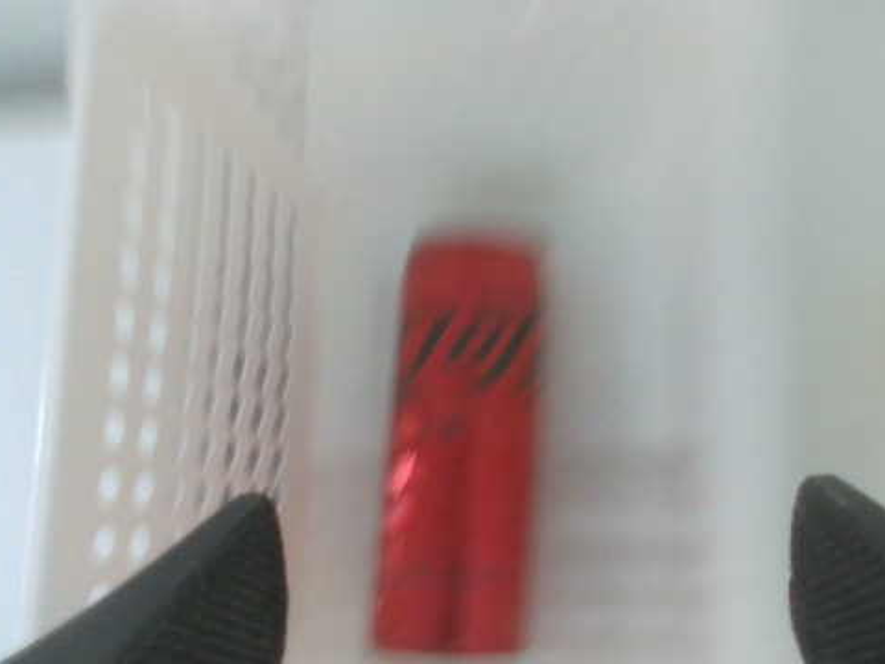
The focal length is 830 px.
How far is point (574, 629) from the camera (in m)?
0.308
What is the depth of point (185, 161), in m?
0.260
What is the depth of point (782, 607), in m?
0.302
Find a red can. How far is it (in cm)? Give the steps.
Pixel: (450, 591)
Edge pixels: (393, 437), (533, 449)
Size in the image = sqrt((533 - 393)**2 + (449 - 437)**2) = 141 px
Physical size ~ 4.2 cm
Depth = focal length * physical size / size in the image = 830 * 4.2 / 141 = 24.7 cm
